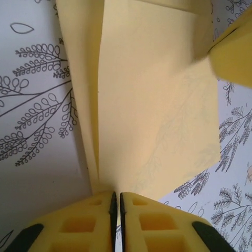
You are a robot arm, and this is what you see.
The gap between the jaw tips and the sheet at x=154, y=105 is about 5 cm.
